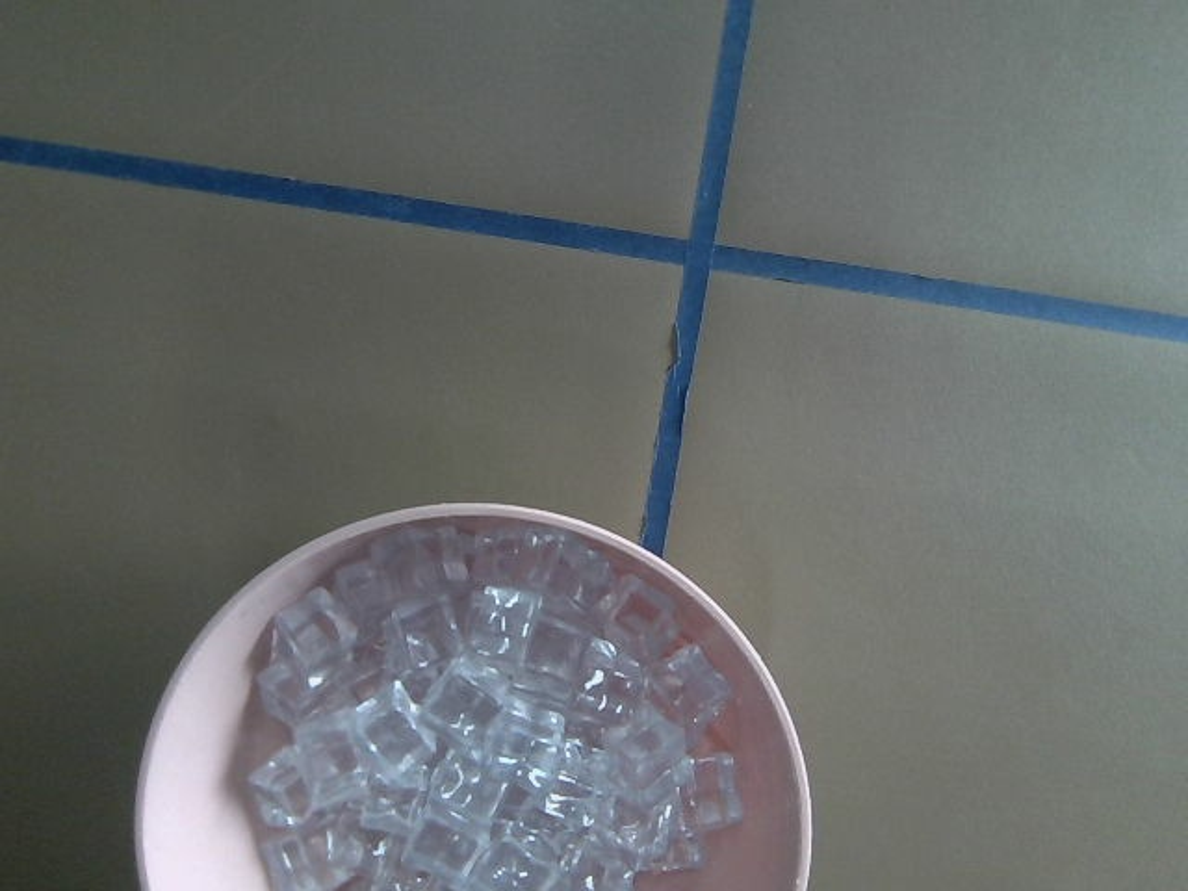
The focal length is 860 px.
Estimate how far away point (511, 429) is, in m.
0.346
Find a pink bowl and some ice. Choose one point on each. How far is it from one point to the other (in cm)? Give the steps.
Pink bowl: pixel (195, 843), depth ≈ 27.6 cm
Ice: pixel (279, 780), depth ≈ 29.9 cm
Difference across the image ≈ 2.2 cm
Depth difference = 29.9 − 27.6 = 2.3 cm
Straight-line distance = √(difference across the image² + depth difference²) = √(2.2² + 2.3²) = 3.2 cm
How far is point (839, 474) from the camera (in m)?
0.348
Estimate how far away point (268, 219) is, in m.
0.341
